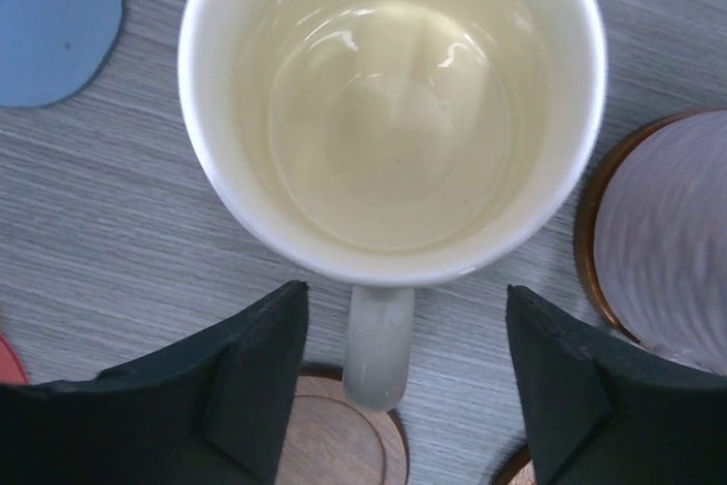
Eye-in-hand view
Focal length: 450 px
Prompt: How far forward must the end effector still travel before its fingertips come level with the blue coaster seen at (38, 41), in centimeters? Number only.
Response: 8.5

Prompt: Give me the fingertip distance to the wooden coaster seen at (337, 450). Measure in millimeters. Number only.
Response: 93

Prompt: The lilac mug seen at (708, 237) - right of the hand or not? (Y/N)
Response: Y.

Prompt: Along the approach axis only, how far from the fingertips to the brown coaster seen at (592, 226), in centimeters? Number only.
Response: 4.1

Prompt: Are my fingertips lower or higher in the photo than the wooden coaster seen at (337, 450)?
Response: Higher.

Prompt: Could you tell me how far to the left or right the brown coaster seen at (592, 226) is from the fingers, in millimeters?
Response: right: 77

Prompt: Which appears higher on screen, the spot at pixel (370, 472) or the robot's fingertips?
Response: The robot's fingertips.

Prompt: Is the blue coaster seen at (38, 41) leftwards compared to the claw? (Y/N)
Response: Y.

